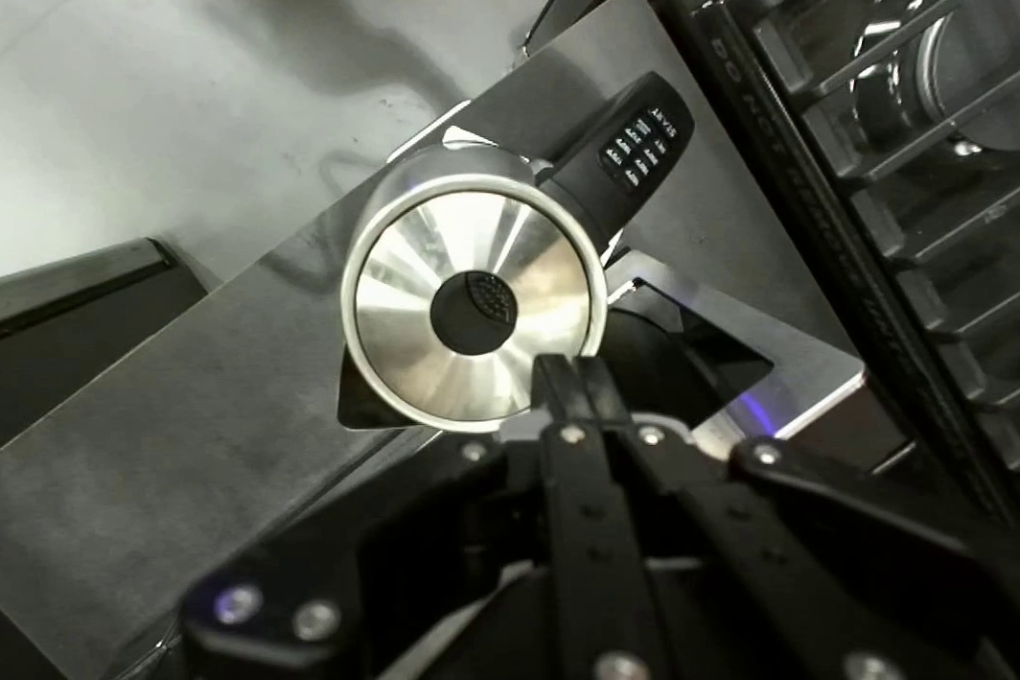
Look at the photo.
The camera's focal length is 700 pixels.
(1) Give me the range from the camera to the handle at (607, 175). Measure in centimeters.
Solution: 30.5 cm.
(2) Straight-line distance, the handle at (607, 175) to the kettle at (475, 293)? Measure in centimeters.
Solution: 7.7 cm.
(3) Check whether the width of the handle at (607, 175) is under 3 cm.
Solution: No.
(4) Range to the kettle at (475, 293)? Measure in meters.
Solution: 0.301 m.
